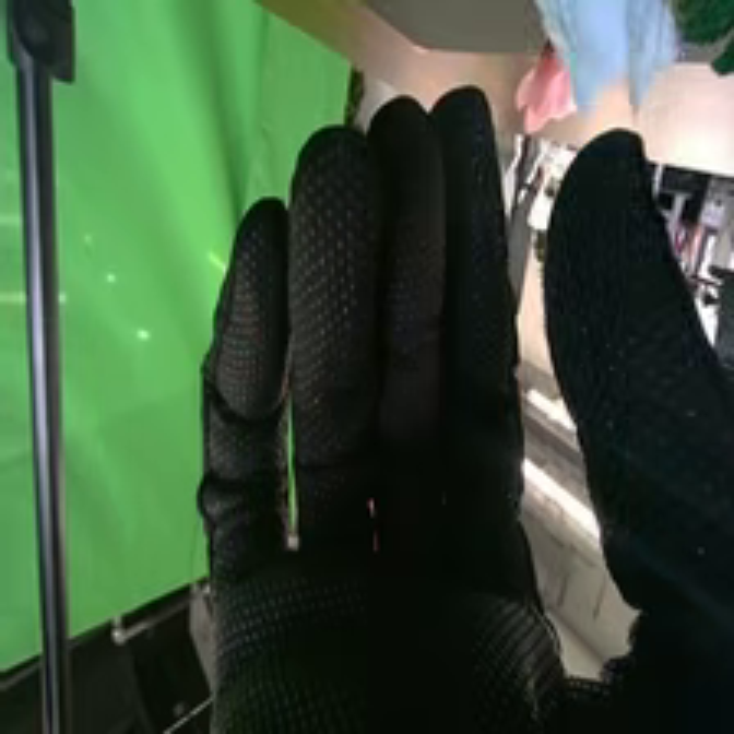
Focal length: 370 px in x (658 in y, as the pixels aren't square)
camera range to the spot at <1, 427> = 922 mm
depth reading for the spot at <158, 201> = 1041 mm
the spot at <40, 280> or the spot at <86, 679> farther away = The spot at <86, 679>
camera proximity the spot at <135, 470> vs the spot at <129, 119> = The spot at <129, 119>
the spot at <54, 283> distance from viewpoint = 290 mm
